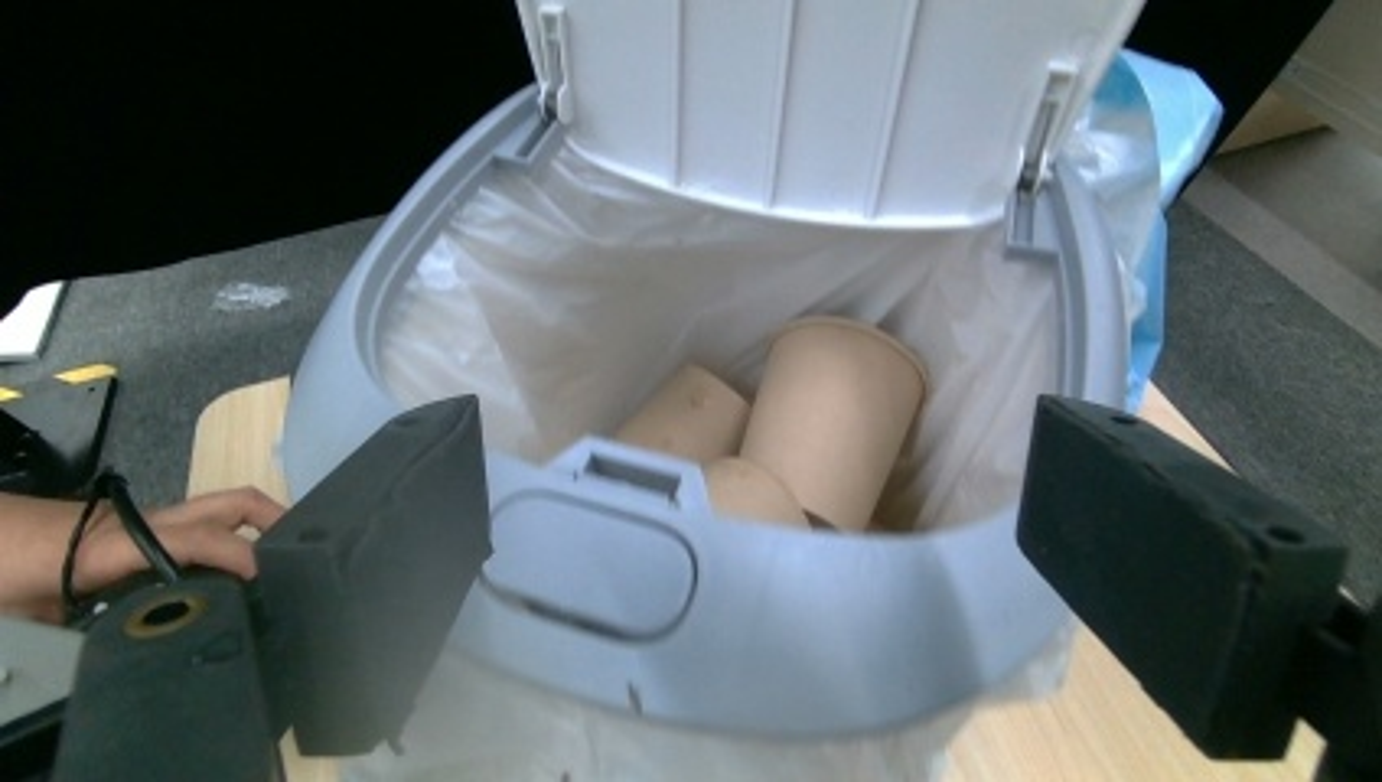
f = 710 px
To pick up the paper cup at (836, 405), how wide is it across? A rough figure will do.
Around 6cm, I'd say.
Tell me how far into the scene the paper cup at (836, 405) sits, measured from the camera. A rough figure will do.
The depth is 28cm.
